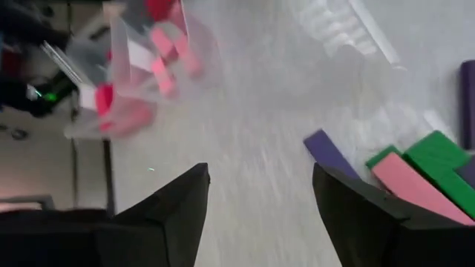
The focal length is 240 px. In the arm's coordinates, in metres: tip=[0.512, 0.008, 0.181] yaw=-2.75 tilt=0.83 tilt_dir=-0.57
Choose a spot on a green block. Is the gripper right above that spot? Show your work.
Green block: at (438, 159)
Spot straight below the gripper: (337, 192)
Offset right in the picture ≈ 0.084 m
Offset up in the picture ≈ 0.022 m
Picture right, in the arm's axes = (cos(yaw), sin(yaw)) = (cos(-2.75), sin(-2.75)) = (-0.924, -0.382)
Picture up, in the arm's axes = (-sin(yaw), cos(yaw)) = (0.382, -0.924)
Move = offset right * picture right + offset up * picture up = 0.084 * (-0.924, -0.382) + 0.022 * (0.382, -0.924) = (-0.069, -0.052) m
Target = tip + move = (0.512, 0.008) + (-0.069, -0.052) = (0.443, -0.044) m
Length of the move = sqrt((-0.069)^2 + (-0.052)^2) = 0.086 m
Lined up (within 0.02 m)? 0.086 >= 0.02, so no
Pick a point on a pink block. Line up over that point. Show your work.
Pink block: at (415, 188)
Spot straight below the gripper: (337, 192)
Offset right in the picture ≈ 0.066 m
Offset up in the picture ≈ -0.001 m
Picture right, in the arm's axes = (cos(yaw), sin(yaw)) = (cos(-2.75), sin(-2.75)) = (-0.924, -0.382)
Picture up, in the arm's axes = (-sin(yaw), cos(yaw)) = (0.382, -0.924)
Move = offset right * picture right + offset up * picture up = 0.066 * (-0.924, -0.382) + (-0.001) * (0.382, -0.924) = (-0.061, -0.024) m
Target = tip + move = (0.512, 0.008) + (-0.061, -0.024) = (0.451, -0.016) m
Length of the move = sqrt((-0.061)^2 + (-0.024)^2) = 0.066 m
Lined up to begin with (within 0.02 m)? 0.066 >= 0.02, so no
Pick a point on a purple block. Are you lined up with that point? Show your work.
Purple block: at (330, 155)
Spot straight below the gripper: (337, 192)
Offset right in the picture ≈ 0.001 m
Offset up in the picture ≈ 0.036 m
Picture right, in the arm's axes = (cos(yaw), sin(yaw)) = (cos(-2.75), sin(-2.75)) = (-0.924, -0.382)
Picture up, in the arm's axes = (-sin(yaw), cos(yaw)) = (0.382, -0.924)
Move = offset right * picture right + offset up * picture up = 0.001 * (-0.924, -0.382) + 0.036 * (0.382, -0.924) = (0.013, -0.034) m
Target = tip + move = (0.512, 0.008) + (0.013, -0.034) = (0.525, -0.026) m
Length of the move = sqrt(0.013^2 + (-0.034)^2) = 0.036 m
Lined up (within 0.02 m)? 0.036 >= 0.02, so no
